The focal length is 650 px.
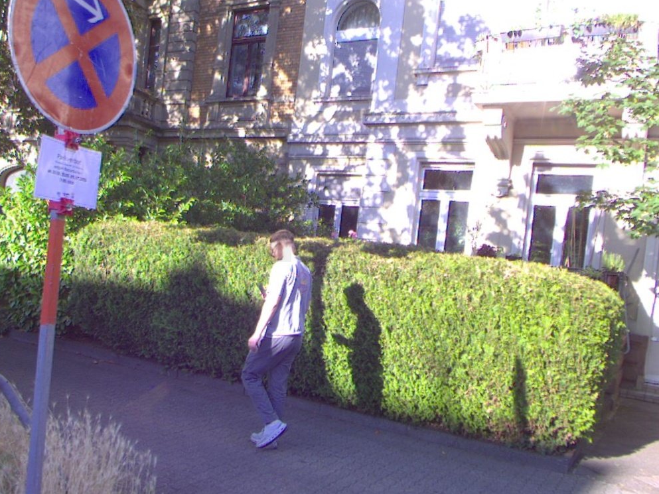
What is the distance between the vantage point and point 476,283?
6.07m

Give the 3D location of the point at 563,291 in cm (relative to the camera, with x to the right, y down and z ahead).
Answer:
(201, 38, 583)

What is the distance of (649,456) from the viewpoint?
277 inches

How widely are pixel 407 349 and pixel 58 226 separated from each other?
541 centimetres

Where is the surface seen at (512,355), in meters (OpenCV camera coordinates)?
(1.60, 0.92, 5.86)

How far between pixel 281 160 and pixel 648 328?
8873mm

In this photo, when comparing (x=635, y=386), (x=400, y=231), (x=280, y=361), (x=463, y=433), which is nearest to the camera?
(x=280, y=361)

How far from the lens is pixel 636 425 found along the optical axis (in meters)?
8.76

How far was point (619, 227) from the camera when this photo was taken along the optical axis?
449 inches

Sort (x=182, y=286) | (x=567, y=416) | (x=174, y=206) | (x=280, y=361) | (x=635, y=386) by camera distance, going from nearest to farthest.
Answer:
1. (x=280, y=361)
2. (x=567, y=416)
3. (x=182, y=286)
4. (x=174, y=206)
5. (x=635, y=386)

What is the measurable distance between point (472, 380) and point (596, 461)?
160 centimetres

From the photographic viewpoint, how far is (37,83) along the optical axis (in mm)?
2158

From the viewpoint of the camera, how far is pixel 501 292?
5.92m

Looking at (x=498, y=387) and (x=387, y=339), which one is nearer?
(x=498, y=387)

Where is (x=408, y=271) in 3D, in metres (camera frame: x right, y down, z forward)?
(0.74, 0.23, 6.30)

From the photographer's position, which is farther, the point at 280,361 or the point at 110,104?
the point at 280,361

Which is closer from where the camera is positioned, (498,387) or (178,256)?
(498,387)

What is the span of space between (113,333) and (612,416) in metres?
6.79

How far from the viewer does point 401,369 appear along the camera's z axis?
6295 millimetres

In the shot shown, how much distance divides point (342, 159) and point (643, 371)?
777 cm

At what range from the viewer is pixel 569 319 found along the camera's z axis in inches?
227

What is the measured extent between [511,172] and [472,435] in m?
7.01

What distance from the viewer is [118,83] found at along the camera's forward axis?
253 cm
